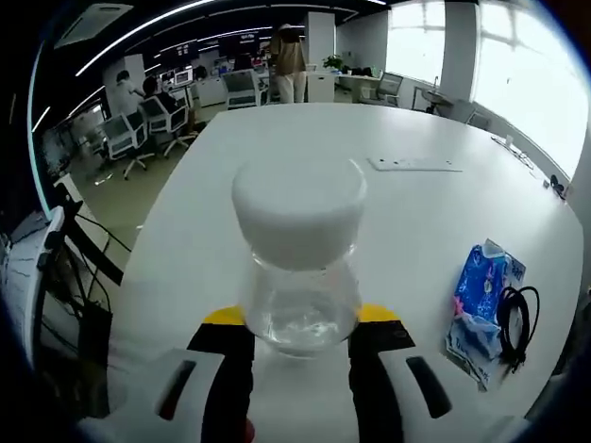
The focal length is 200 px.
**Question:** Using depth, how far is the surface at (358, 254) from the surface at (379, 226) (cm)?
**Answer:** 5.9 cm.

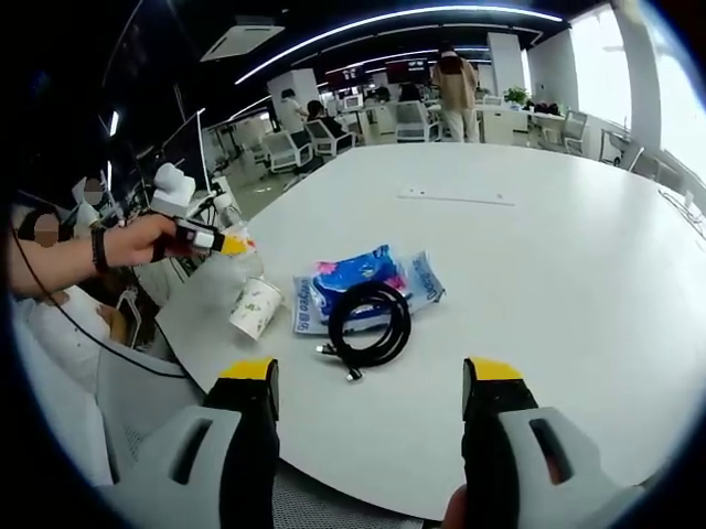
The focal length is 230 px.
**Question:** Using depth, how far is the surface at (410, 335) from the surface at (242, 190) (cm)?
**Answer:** 462.9 cm.

